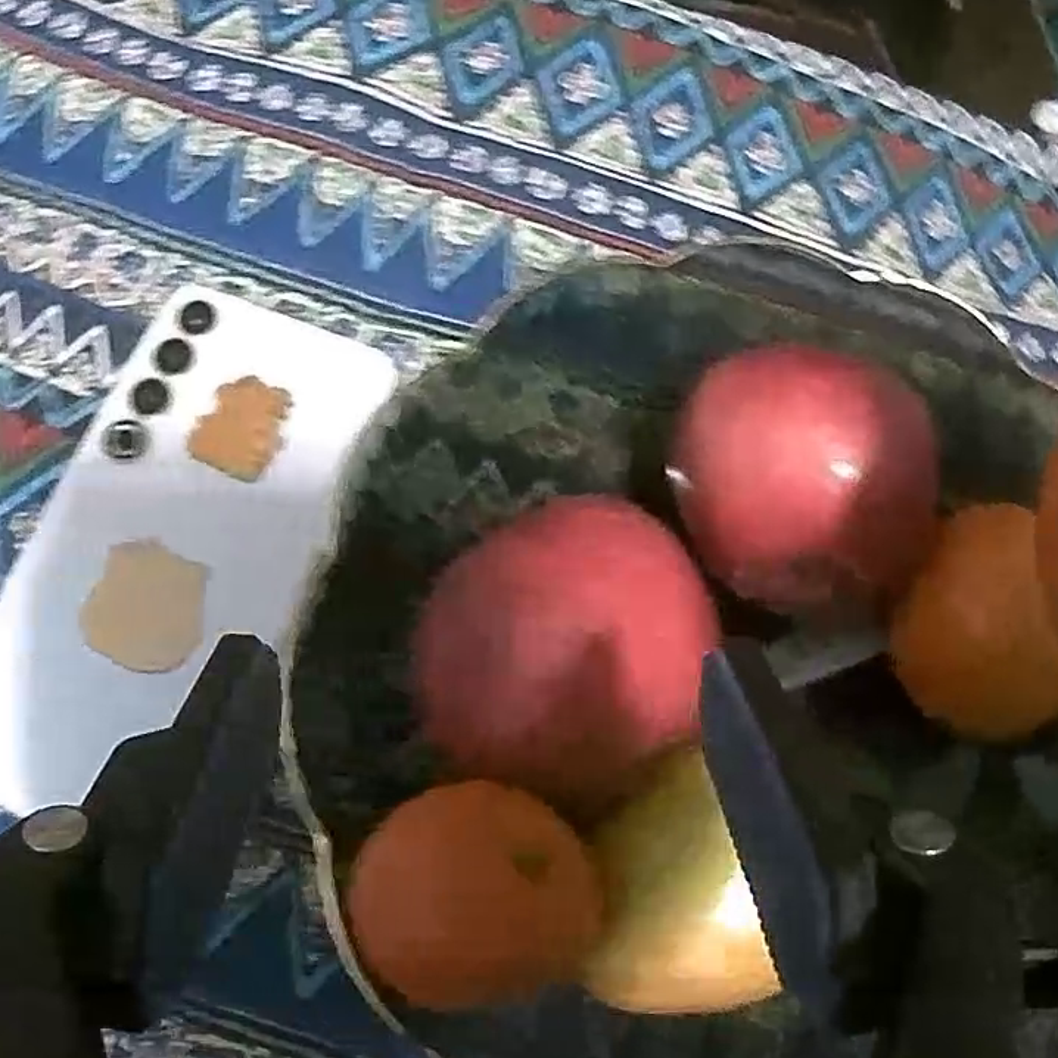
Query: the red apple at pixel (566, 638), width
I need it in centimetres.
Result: 6.4cm
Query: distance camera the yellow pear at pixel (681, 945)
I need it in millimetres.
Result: 145mm
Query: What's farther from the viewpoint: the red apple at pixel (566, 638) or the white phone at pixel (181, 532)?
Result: the white phone
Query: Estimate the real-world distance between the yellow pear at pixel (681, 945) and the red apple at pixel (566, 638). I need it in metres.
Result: 0.064m
